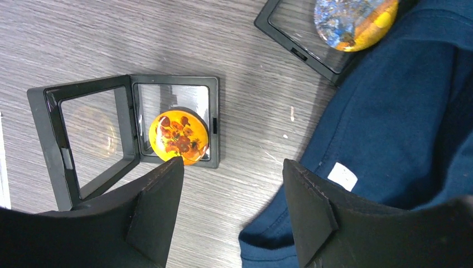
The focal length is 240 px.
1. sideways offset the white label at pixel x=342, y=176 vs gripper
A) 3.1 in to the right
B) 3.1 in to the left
A
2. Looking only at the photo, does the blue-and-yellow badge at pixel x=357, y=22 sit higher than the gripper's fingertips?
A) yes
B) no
A
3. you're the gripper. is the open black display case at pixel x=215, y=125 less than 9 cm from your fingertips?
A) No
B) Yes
B
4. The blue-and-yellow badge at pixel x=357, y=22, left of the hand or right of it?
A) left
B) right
B
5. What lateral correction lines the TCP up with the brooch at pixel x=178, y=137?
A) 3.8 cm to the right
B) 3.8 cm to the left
B
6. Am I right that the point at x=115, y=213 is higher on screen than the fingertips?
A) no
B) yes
A
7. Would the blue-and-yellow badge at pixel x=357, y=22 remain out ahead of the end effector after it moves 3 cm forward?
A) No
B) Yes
B
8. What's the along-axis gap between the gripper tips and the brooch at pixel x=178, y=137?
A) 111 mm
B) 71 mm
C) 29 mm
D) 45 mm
C
